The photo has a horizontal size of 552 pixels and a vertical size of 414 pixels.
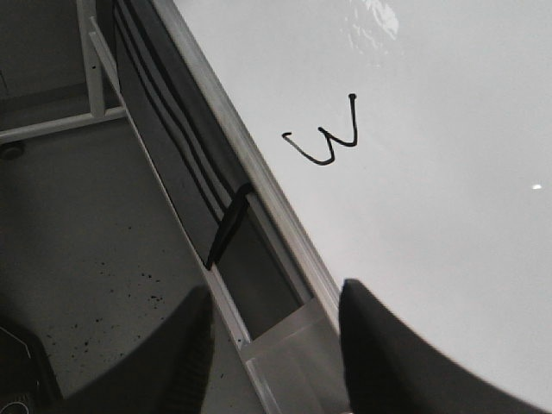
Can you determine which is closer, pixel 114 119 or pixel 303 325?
pixel 303 325

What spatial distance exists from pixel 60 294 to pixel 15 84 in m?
0.535

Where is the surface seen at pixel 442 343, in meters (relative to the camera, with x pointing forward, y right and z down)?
(0.276, 0.105, 0.095)

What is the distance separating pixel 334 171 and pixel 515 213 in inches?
4.79

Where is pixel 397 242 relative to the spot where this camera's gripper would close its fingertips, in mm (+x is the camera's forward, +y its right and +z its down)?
(174, 80, -1)

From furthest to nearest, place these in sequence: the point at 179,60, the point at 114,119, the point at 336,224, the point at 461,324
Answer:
the point at 114,119
the point at 179,60
the point at 336,224
the point at 461,324

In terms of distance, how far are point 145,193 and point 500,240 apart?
1081mm

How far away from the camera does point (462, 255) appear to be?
0.881 feet

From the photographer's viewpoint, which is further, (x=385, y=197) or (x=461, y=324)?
(x=385, y=197)

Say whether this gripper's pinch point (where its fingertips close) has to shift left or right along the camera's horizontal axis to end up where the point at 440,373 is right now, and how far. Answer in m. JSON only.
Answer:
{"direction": "right", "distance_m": 0.026}

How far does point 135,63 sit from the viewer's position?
0.634m

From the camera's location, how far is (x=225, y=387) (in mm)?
1032

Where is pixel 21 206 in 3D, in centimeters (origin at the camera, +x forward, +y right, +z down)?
(110.0, -66.7, 2.2)

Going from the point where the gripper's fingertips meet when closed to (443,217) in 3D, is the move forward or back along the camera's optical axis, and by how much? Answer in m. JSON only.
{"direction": "forward", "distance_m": 0.157}

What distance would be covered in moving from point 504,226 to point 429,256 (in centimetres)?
4.9

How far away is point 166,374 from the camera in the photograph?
7.2cm

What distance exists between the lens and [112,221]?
1148mm

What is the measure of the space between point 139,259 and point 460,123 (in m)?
1.003

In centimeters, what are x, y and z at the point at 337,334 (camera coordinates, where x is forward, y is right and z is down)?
(31.1, 4.3, 10.0)

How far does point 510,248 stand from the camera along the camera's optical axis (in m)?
0.254

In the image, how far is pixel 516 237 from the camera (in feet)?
0.827

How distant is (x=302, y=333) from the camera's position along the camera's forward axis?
18.17 inches

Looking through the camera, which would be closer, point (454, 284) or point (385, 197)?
point (454, 284)

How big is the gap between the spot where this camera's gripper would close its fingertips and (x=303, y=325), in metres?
0.350

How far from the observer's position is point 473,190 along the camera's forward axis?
0.869ft

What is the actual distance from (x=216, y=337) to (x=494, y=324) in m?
0.919

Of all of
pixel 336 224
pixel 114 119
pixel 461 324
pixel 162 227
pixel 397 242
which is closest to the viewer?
pixel 461 324
